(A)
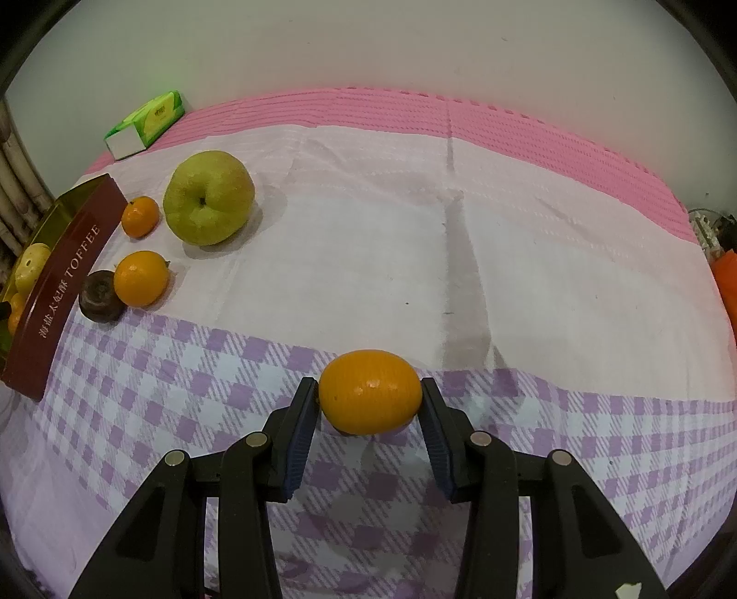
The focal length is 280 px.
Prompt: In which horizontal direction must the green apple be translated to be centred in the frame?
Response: right

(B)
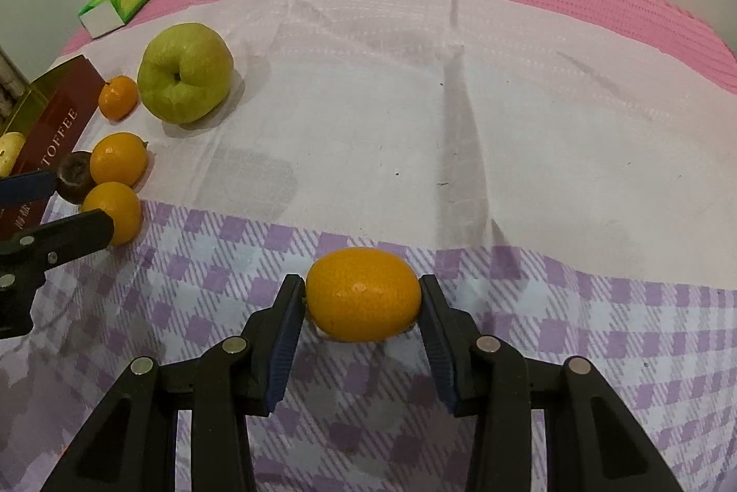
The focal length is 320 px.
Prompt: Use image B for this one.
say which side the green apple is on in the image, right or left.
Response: left

